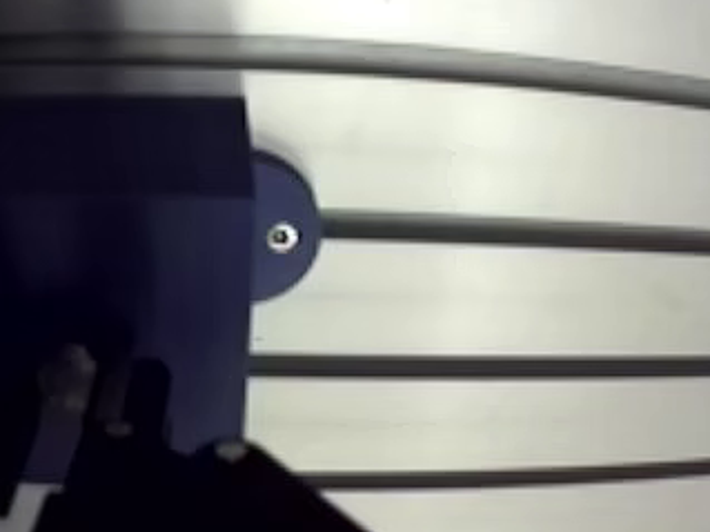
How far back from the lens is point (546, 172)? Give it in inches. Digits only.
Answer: 9.9
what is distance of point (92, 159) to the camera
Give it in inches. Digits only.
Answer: 7.1
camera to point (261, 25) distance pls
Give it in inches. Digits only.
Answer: 8.6
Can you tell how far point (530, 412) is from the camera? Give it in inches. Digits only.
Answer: 11.6
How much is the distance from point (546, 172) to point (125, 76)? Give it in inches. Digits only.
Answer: 4.9
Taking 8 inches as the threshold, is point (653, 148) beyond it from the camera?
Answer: yes
